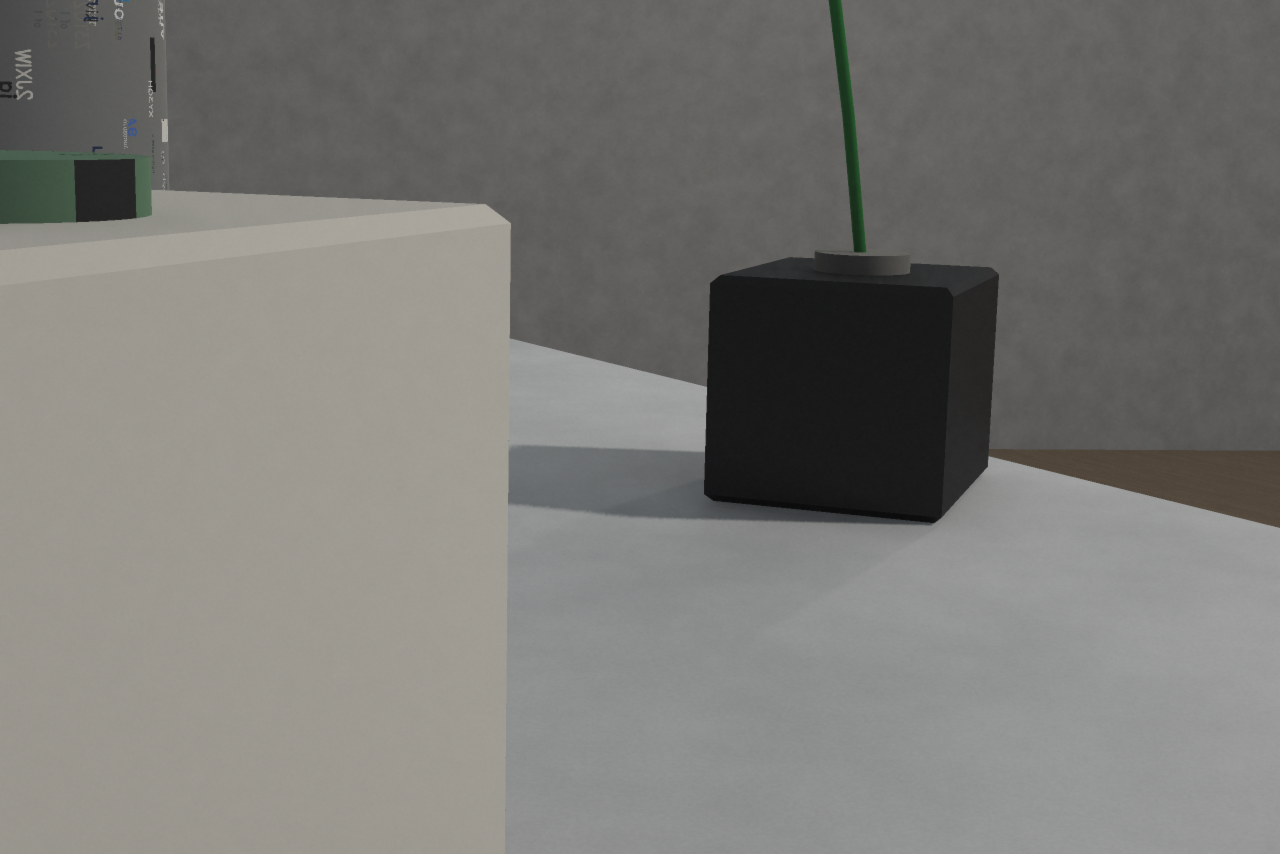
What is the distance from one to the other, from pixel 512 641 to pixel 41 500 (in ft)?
0.716

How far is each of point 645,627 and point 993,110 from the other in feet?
12.823

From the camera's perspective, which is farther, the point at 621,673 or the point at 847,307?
the point at 847,307

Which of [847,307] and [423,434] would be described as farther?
[847,307]

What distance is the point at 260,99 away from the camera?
393.5cm

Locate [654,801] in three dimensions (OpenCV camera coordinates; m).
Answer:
(0.002, 0.055, 0.257)

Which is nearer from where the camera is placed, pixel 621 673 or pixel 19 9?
pixel 621 673

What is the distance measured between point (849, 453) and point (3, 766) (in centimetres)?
33.8

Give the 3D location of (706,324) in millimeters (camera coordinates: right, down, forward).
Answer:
(156, -240, 4115)

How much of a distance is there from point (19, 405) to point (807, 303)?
33.5cm

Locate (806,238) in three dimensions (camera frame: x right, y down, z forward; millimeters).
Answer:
(388, -440, 4100)

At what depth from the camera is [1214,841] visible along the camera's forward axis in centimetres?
24.7

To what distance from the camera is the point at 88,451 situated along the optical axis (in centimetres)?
12.2

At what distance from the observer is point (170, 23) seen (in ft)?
12.761

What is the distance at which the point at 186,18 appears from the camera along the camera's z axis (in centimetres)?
389.1

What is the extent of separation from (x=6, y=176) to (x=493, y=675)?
0.078 meters

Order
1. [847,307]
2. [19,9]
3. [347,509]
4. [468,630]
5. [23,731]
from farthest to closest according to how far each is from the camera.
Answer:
[19,9]
[847,307]
[468,630]
[347,509]
[23,731]

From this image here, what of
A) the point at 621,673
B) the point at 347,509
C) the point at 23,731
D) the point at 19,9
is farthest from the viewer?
the point at 19,9

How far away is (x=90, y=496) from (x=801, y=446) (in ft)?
1.087

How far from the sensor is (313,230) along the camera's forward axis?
150 mm

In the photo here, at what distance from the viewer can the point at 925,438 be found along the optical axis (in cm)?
43.3

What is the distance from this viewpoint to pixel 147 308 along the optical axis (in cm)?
12.7

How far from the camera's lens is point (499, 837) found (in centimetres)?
19.6
